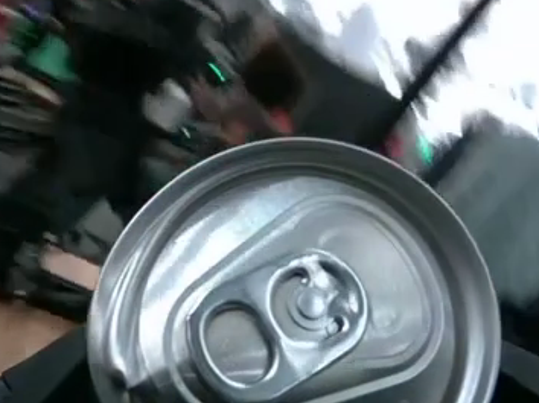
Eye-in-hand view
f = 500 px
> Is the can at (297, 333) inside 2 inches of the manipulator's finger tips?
Yes.
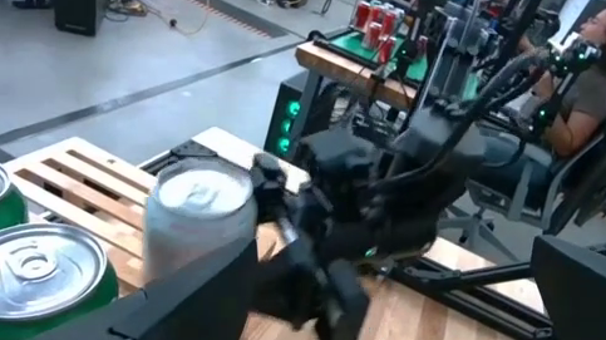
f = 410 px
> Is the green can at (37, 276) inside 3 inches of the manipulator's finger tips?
No.
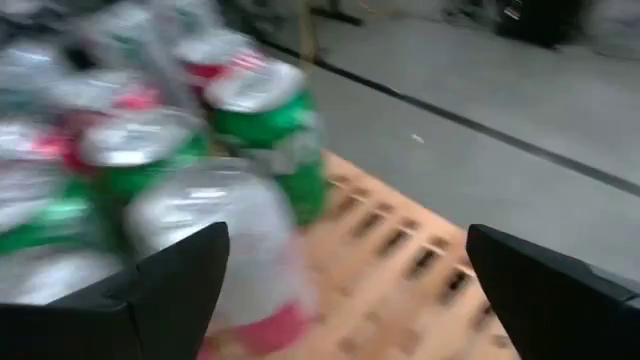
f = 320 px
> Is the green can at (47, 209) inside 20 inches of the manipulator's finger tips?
Yes.
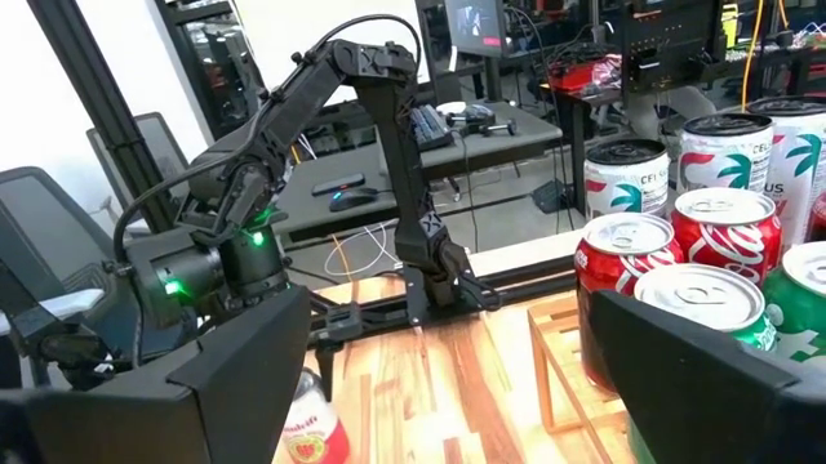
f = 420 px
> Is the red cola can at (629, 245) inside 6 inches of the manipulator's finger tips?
No.
